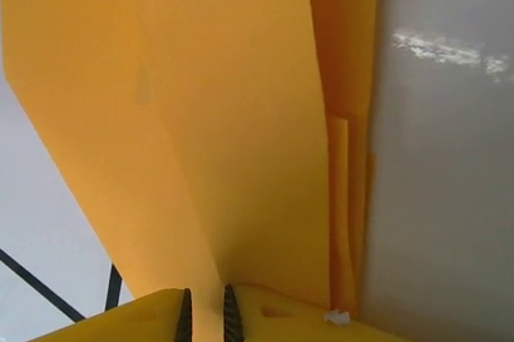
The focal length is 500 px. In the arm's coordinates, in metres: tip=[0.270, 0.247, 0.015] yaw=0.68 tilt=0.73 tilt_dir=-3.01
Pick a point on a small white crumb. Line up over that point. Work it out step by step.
Small white crumb: at (340, 318)
Going straight down, the gripper lands at: (217, 308)
Offset right in the image ≈ 0.026 m
Offset up in the image ≈ 0.007 m (measured parallel to the ground, though from here the point appears below the landing spot)
Image right, in the arm's axes = (cos(yaw), sin(yaw)) = (cos(0.68), sin(0.68)) = (0.778, 0.629)
Image up, in the arm's axes = (-sin(yaw), cos(yaw)) = (-0.629, 0.778)
Move = offset right * image right + offset up * image up = 0.026 * (0.778, 0.629) + 0.007 * (-0.629, 0.778) = (0.016, 0.022) m
Goal = tip + move = (0.270, 0.247) + (0.016, 0.022) = (0.286, 0.269) m
Length of the move = sqrt(0.016^2 + 0.022^2) = 0.027 m
Lined up before the move (within 0.02 m)? 0.027 >= 0.02, so no
